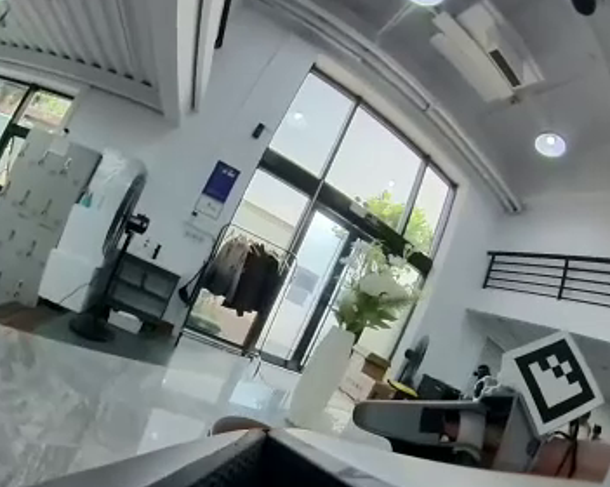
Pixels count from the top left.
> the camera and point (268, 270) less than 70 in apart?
no
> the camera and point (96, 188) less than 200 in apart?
yes
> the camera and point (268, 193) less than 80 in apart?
no
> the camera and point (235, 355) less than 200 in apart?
yes
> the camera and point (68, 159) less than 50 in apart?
no
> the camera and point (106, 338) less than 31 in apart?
no
